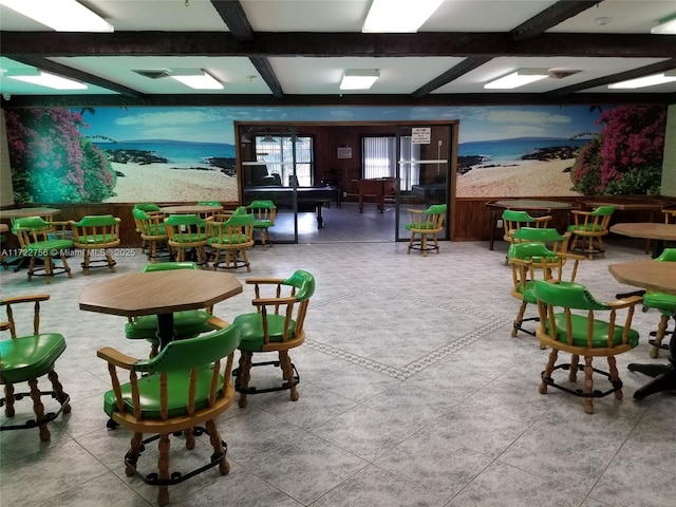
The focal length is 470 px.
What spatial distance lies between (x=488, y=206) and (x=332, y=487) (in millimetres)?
6967

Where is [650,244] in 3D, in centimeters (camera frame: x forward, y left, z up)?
(823, -542, 16)

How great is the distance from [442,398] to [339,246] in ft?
18.7

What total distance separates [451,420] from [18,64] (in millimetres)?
6091

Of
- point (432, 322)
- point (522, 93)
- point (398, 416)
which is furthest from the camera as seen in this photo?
point (522, 93)

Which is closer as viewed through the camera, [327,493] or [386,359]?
[327,493]

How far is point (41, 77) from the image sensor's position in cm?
591

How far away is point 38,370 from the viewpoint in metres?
2.56

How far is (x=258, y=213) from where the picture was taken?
938 cm

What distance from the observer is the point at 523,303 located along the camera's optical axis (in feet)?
13.3

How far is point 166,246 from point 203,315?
5.74 metres

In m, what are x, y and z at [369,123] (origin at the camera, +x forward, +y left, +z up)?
(8.75, -0.58, 2.41)

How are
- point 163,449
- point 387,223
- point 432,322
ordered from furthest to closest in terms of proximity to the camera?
1. point 387,223
2. point 432,322
3. point 163,449

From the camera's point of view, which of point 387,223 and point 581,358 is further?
point 387,223

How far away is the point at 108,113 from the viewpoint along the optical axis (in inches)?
338

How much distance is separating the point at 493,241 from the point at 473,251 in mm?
1028

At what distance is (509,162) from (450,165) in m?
1.12

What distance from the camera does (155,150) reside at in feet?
28.7

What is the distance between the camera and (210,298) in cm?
261

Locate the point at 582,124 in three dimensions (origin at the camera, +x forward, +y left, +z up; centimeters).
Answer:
(899, -464, 245)

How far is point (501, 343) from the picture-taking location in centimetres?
394

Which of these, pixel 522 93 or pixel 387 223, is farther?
pixel 387 223

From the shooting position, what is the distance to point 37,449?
2549 millimetres
